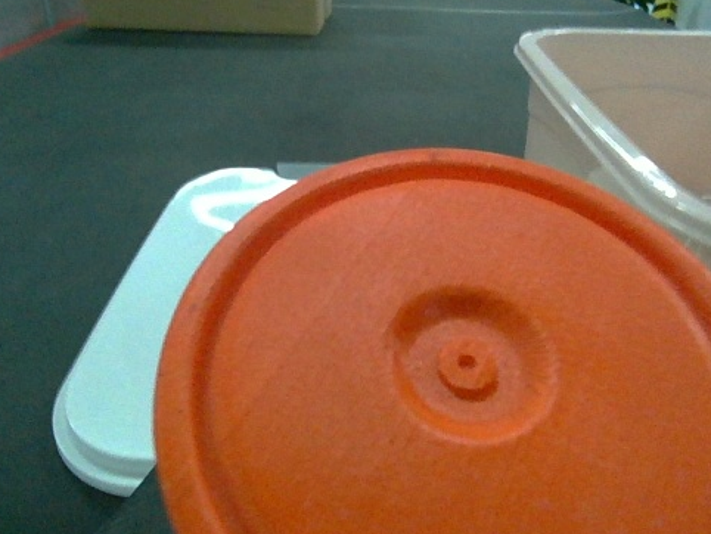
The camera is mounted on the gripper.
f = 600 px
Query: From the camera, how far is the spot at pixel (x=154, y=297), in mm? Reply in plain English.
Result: It's 389 mm away.
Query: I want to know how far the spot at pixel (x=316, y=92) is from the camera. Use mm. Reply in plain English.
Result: It's 821 mm away.
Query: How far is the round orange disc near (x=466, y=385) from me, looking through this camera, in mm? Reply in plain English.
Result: About 70 mm.
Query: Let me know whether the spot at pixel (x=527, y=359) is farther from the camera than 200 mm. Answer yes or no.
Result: No
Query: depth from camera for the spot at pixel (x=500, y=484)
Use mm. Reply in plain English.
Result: It's about 66 mm away.
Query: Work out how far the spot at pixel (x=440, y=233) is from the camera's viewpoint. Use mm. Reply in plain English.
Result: 72 mm.
